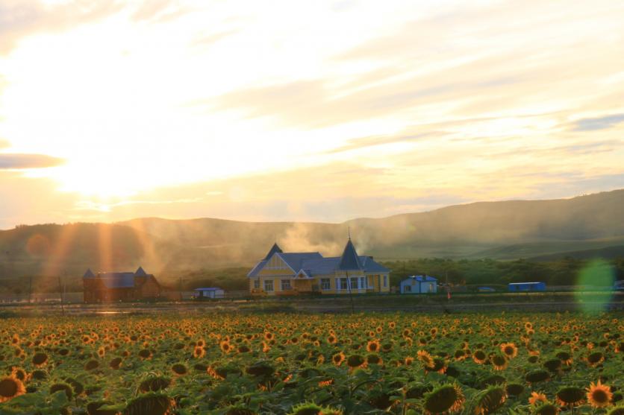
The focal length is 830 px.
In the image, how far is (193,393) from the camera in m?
9.38

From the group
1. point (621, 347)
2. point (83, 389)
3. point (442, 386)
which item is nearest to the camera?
point (442, 386)

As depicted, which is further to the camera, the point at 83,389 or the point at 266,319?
the point at 266,319

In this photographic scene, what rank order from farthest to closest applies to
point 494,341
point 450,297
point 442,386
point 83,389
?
1. point 450,297
2. point 494,341
3. point 83,389
4. point 442,386

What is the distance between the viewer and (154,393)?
264 inches

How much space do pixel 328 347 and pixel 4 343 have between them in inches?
413

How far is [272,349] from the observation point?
15078 mm

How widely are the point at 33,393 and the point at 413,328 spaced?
18.3m

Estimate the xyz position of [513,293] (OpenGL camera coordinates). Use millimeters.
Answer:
(18738, -7996, -77250)

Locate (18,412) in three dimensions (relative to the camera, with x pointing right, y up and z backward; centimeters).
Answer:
(-270, -189, -763)

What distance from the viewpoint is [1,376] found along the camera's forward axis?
9.30m

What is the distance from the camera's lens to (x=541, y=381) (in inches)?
406

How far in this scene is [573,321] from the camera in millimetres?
30703

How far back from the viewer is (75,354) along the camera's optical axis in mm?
19500

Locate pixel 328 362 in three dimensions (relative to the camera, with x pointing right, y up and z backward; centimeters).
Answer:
(28, -260, -1387)

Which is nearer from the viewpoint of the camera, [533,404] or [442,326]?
[533,404]

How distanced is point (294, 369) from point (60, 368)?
274 inches

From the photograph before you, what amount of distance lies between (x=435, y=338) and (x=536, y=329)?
19.3 feet

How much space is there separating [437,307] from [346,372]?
2213 inches

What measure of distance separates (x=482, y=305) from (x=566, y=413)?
2298 inches

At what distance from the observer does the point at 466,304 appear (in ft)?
222

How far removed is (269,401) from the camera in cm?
881

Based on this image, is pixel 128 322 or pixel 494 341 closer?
pixel 494 341
